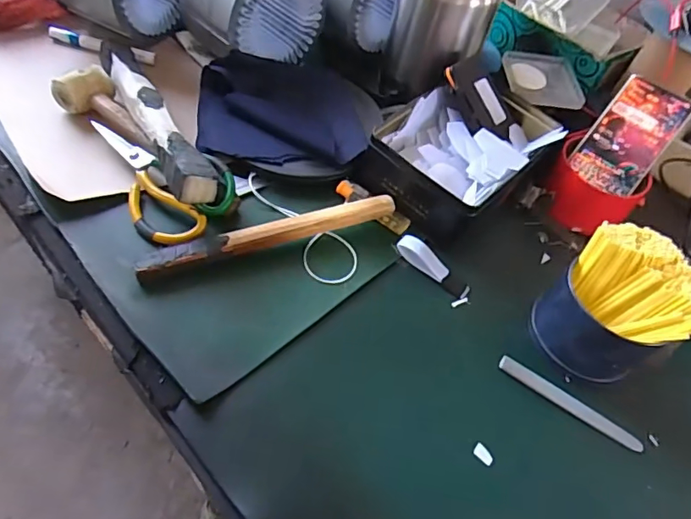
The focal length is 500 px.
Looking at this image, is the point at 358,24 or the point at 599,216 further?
the point at 358,24

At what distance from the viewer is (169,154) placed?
0.460m

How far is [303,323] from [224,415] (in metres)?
0.104

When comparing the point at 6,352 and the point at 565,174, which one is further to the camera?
the point at 6,352

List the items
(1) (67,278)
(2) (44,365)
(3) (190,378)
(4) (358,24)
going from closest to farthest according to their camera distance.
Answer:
(3) (190,378) < (1) (67,278) < (4) (358,24) < (2) (44,365)

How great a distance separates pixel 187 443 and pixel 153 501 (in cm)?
76.0

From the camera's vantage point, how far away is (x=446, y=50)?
0.647 meters

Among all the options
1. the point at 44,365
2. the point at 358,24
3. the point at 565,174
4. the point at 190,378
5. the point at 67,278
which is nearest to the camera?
the point at 190,378

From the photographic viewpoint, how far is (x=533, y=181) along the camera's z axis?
594 millimetres

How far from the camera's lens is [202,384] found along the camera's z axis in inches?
15.45

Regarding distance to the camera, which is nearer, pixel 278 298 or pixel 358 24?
pixel 278 298

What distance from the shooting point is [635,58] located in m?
0.722

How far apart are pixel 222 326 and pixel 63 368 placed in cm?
92.8

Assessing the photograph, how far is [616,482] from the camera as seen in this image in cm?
42.1

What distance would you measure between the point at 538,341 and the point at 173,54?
594mm

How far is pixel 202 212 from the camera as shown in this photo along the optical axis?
0.482 metres

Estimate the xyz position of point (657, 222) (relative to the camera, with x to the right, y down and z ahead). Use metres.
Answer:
(0.398, -0.047, 0.652)

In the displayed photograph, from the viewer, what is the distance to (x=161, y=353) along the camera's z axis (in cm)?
40.3

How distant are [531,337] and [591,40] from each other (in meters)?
0.516

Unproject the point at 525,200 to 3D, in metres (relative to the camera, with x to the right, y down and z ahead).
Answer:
(0.210, -0.069, 0.592)

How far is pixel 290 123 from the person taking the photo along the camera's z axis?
0.570 m

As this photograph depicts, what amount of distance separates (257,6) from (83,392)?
0.921m

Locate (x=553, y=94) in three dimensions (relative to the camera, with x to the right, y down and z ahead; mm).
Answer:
(288, -229, 704)
